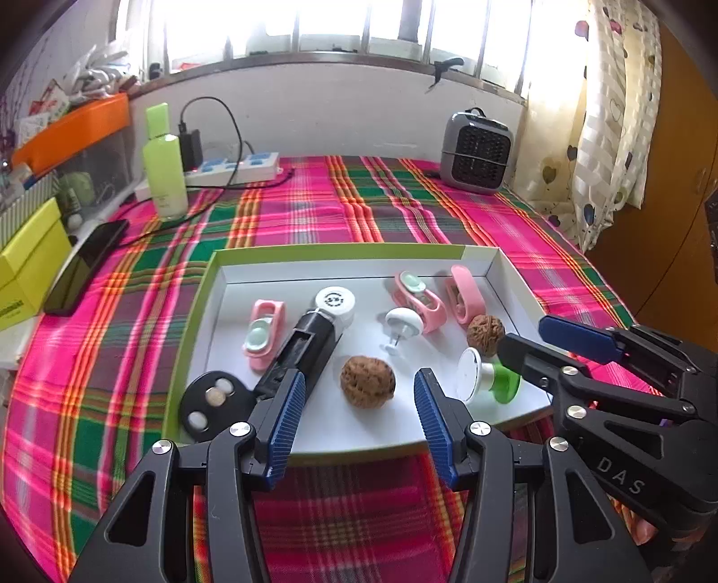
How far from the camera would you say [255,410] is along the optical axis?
0.088 metres

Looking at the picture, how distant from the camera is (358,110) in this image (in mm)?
478

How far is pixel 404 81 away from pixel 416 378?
60.6 cm

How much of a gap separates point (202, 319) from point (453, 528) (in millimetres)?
196

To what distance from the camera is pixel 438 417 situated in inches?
3.31

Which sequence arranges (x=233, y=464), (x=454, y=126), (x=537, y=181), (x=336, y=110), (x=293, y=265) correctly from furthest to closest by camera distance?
(x=537, y=181), (x=336, y=110), (x=454, y=126), (x=293, y=265), (x=233, y=464)

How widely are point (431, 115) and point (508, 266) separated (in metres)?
0.493

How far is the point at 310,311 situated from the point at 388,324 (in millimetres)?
52

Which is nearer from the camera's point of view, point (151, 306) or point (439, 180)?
point (151, 306)

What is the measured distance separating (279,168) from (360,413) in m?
0.402

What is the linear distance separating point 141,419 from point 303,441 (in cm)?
11.1

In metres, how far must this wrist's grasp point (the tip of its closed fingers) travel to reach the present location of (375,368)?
0.015

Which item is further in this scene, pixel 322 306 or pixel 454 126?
pixel 454 126

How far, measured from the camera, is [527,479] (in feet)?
0.200

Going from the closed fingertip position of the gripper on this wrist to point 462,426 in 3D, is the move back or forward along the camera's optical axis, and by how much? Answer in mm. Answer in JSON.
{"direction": "back", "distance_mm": 52}

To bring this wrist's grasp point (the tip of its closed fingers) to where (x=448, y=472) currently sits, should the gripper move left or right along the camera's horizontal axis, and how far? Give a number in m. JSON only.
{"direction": "right", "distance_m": 0.026}

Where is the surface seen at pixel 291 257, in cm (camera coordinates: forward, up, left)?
(20.4, 3.6, 5.1)

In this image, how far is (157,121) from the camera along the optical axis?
0.656 feet

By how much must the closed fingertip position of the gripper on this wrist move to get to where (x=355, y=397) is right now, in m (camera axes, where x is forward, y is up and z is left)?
(0.013, -0.015, 0.001)

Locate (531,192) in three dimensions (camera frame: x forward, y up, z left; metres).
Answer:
(0.581, 0.297, -0.456)

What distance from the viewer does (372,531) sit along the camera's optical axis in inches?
4.14

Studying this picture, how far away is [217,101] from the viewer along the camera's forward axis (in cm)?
39.1

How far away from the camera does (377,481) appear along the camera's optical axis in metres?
0.125

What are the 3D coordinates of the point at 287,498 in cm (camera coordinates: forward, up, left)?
(11.4, -10.0, 3.7)

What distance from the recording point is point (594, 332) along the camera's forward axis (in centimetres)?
11.3

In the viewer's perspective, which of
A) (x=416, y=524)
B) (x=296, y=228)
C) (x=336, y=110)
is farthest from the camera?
(x=336, y=110)

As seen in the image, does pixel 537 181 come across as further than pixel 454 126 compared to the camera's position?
Yes
